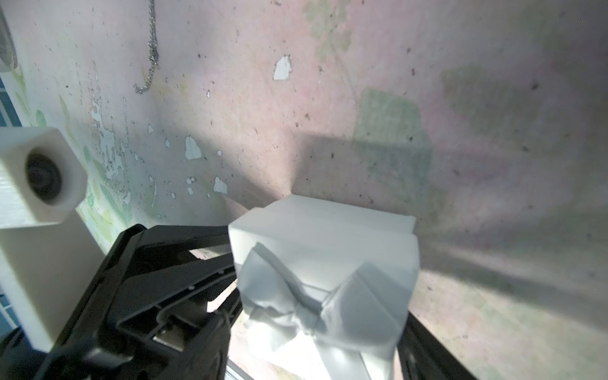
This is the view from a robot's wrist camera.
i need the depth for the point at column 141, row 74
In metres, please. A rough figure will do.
about 0.17 metres
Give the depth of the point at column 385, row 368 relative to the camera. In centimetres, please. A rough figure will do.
about 8 centimetres
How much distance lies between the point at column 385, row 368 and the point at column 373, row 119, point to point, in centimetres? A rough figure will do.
about 9 centimetres
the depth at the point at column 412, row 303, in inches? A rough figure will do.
about 5 inches
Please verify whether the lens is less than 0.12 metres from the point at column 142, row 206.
no
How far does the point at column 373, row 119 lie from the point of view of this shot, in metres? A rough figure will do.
about 0.10 metres
